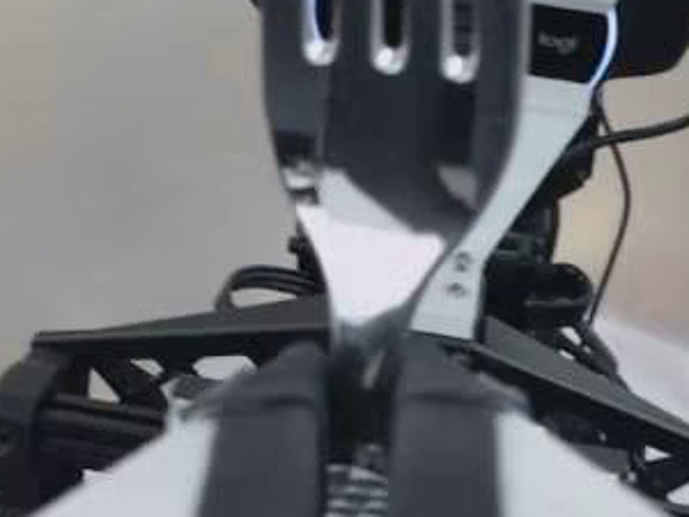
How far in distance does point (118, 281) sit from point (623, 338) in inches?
13.76

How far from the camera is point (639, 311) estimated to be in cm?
96.0

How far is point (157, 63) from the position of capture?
2.466 ft

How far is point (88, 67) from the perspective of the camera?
747 mm

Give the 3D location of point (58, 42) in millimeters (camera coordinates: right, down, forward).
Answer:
(-142, -107, 738)

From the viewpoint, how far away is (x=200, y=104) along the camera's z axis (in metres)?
0.765

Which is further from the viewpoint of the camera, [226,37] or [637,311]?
[637,311]

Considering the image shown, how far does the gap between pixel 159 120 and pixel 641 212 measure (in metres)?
0.329

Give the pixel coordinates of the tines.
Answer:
(396, 99)

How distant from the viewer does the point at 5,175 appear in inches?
30.01

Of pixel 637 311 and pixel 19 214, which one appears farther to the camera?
pixel 637 311

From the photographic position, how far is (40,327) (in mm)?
806

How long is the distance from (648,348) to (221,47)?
0.370 metres

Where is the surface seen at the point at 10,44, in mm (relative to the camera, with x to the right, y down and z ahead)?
(-164, -105, 733)

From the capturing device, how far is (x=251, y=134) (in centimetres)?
77.6

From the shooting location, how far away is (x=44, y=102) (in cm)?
75.0

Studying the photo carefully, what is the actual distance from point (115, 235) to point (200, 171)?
5.8cm
